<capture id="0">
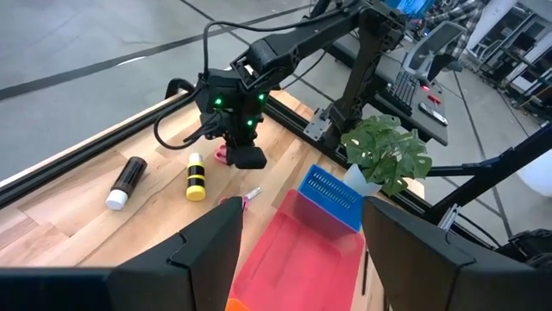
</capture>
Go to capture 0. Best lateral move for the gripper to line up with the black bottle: left.
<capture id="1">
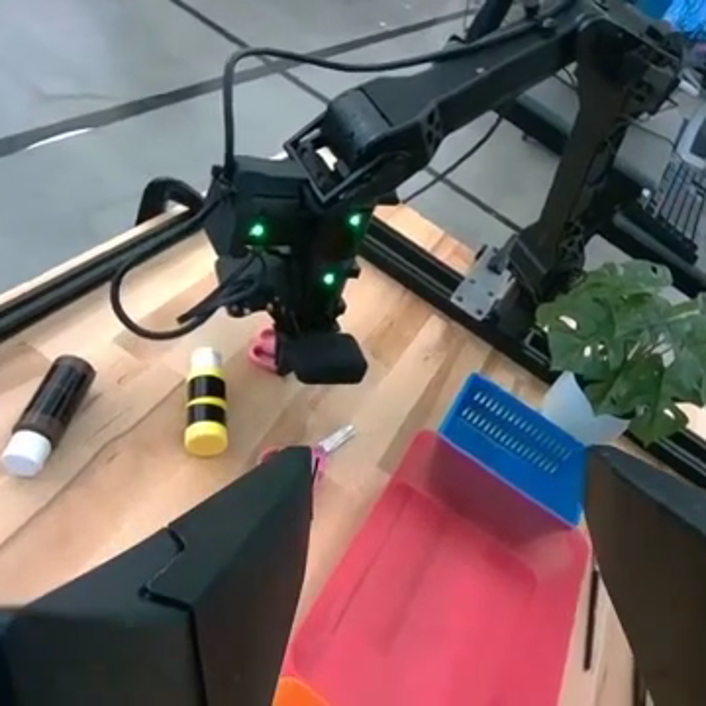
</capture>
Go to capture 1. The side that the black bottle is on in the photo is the left.
